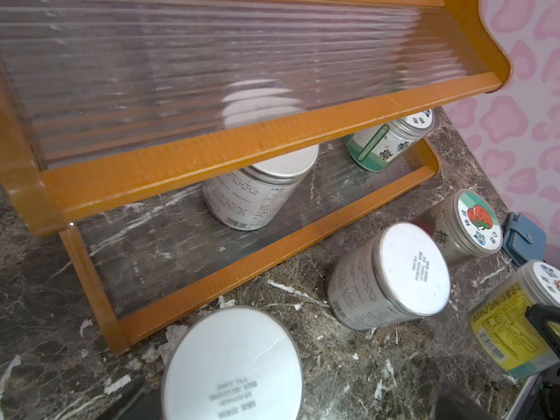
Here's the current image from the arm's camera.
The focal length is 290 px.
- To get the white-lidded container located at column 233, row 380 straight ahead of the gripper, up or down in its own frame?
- down
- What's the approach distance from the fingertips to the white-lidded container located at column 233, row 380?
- around 2.1 inches
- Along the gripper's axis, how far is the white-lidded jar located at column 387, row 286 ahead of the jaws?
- around 5.6 inches
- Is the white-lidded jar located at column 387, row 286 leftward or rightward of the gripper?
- right
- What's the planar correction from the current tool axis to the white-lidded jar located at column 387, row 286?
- 3.2 inches to the right, 2.5 inches down
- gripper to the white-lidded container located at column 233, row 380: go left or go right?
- left
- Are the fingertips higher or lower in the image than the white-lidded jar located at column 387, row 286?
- lower
